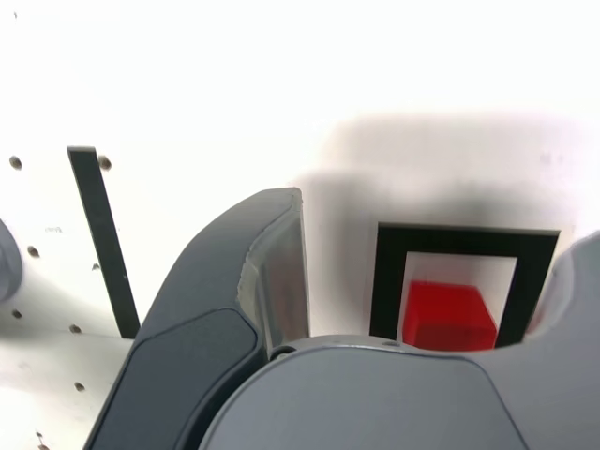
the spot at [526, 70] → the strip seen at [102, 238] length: 26.6 centimeters
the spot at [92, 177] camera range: 23.0 centimeters
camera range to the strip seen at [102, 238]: 24.9 centimeters
